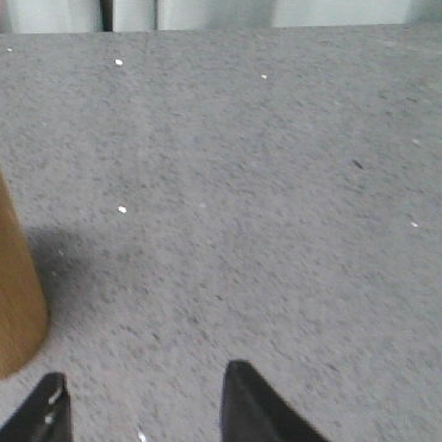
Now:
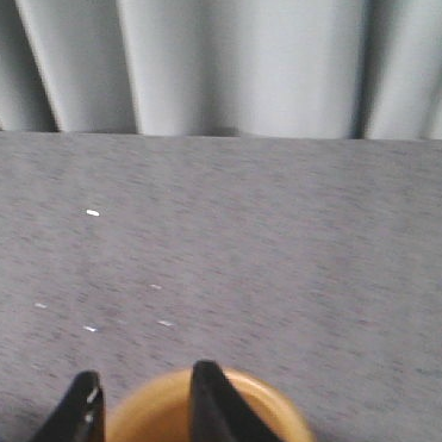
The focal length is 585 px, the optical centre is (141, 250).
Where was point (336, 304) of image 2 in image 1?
[82, 149]
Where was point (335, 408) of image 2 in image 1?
[75, 217]
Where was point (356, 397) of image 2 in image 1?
[92, 208]
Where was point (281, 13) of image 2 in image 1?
out of view
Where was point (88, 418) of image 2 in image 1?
on the gripper
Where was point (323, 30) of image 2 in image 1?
out of view
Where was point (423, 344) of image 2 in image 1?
[143, 169]
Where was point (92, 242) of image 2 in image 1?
out of view
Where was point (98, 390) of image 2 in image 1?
on the gripper
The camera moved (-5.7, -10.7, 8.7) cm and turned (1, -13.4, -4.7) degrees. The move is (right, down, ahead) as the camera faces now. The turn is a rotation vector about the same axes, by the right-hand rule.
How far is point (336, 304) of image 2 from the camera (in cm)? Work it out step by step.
Same point in image 1: (82, 149)
Lens distortion: small
Without the rotation = (82, 149) rotated by (-1, 13.4, 4.7) degrees = (227, 160)
Shift in y = 160 − 304 = -144 px
Pixels from centre = 160 − 250 = -90 px
Depth = (focal length × move down − pixels from centre × move ahead) ÷ shift = (585 × (-10.7) − (-90) × 8.7) ÷ (-144) = (-6259.5 − (-783)) ÷ (-144) = -5476.5 ÷ (-144) = 38.0 cm
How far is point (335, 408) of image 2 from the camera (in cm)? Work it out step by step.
Same point in image 1: (75, 217)
Lens distortion: small
Without the rotation = (75, 217) rotated by (-1, 13.4, 4.7) degrees = (215, 228)
Shift in y = 228 − 408 = -180 px
Pixels from centre = 228 − 250 = -22 px
Depth = (focal length × move down − pixels from centre × move ahead) ÷ shift = (585 × (-10.7) − (-22) × 8.7) ÷ (-180) = (-6259.5 − (-191.4)) ÷ (-180) = -6068.1 ÷ (-180) = 33.7 cm
